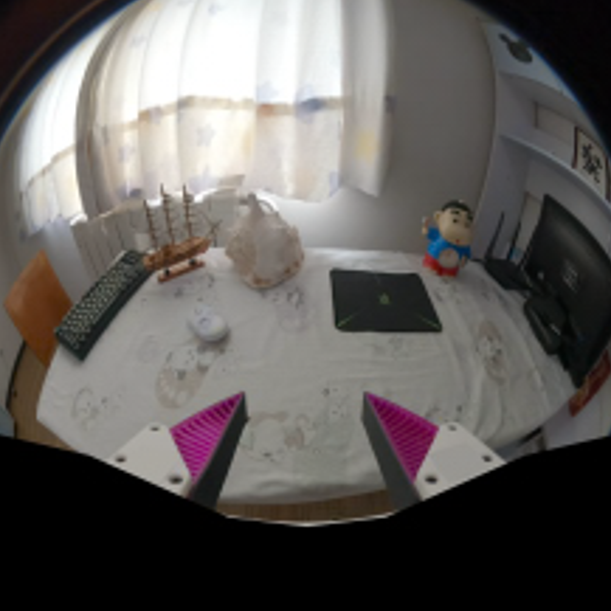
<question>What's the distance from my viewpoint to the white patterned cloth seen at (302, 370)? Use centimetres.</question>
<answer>40.7 cm.</answer>
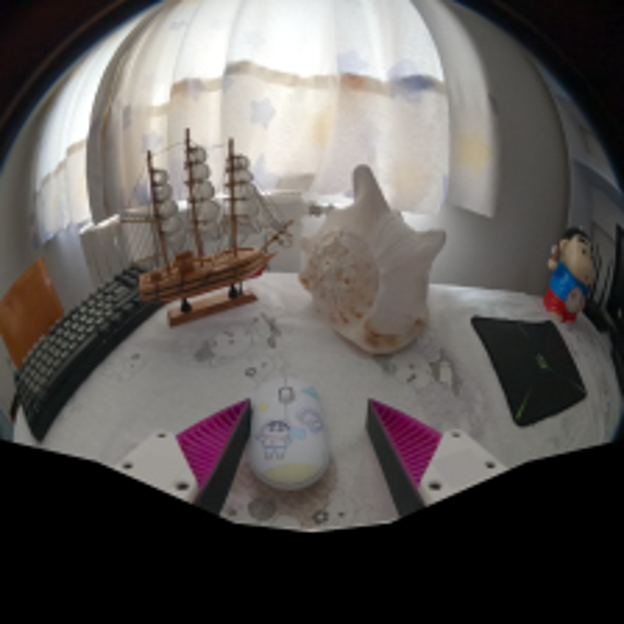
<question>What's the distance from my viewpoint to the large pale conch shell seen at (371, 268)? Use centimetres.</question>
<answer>24.8 cm.</answer>
